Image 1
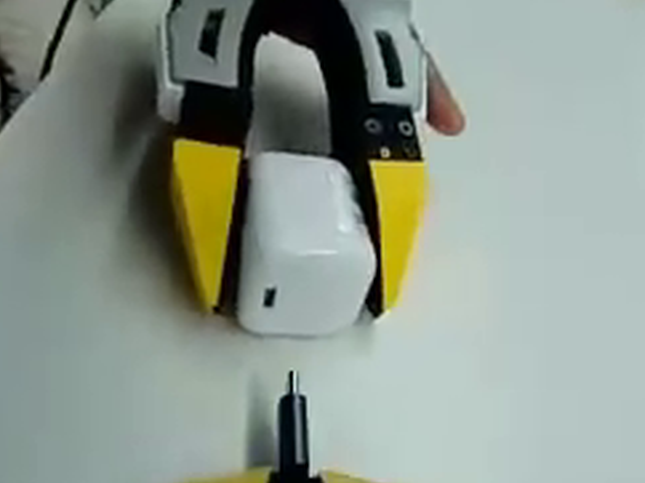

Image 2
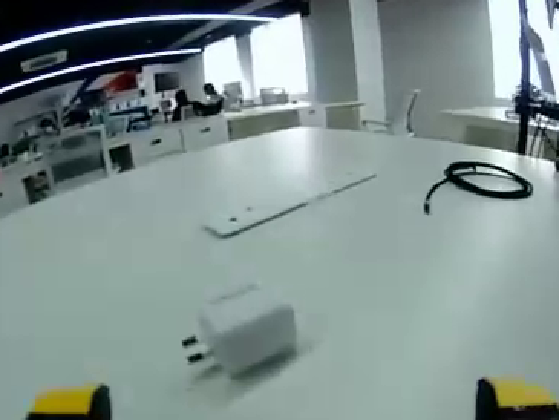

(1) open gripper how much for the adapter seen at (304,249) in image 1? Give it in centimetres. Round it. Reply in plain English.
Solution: roughly 4 cm
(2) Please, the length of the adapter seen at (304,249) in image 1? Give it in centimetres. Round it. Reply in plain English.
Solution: 6 cm.
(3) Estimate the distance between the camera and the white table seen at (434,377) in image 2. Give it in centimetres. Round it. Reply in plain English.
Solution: Somewhere near 15 cm.
